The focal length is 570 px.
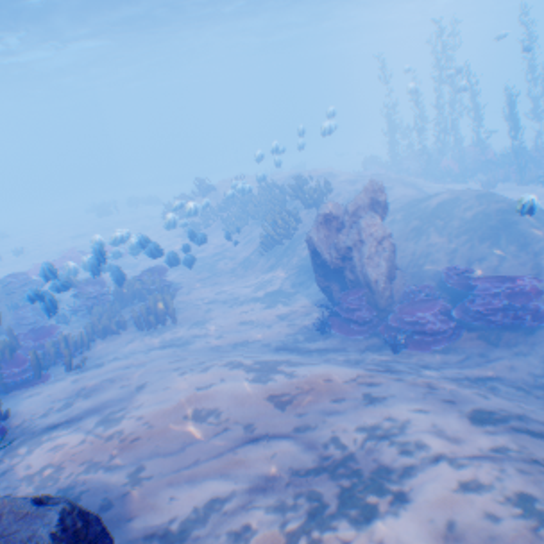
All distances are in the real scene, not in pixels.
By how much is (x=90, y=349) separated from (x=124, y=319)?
4.85 ft

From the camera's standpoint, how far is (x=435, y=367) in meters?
9.49

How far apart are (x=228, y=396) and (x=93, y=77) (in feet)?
208

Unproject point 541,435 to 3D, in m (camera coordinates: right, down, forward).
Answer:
(2.54, 1.54, 5.48)

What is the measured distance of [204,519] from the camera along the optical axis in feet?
15.7

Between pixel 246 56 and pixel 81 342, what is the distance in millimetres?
63233

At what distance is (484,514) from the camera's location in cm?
430

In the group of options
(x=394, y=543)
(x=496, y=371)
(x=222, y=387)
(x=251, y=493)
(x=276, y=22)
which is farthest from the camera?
(x=276, y=22)

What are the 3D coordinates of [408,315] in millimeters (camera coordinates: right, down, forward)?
(2557, 809, 10769)

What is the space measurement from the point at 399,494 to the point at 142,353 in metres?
8.70

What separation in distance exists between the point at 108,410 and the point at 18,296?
40.6 ft

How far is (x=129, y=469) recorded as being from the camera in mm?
5770

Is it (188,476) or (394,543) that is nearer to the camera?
(394,543)

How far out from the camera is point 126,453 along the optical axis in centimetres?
612

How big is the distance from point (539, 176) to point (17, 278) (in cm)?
2044

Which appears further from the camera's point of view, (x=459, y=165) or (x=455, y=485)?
(x=459, y=165)

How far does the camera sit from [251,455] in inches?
217

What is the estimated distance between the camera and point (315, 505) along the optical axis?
15.5 feet

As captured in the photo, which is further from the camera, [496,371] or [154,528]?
[496,371]

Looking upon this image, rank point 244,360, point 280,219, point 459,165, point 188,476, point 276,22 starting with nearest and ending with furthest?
point 188,476 → point 244,360 → point 280,219 → point 459,165 → point 276,22

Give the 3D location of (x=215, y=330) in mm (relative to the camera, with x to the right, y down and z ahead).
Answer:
(-1382, 1404, 13997)

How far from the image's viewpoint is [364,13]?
5465cm

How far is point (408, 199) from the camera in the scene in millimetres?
16569
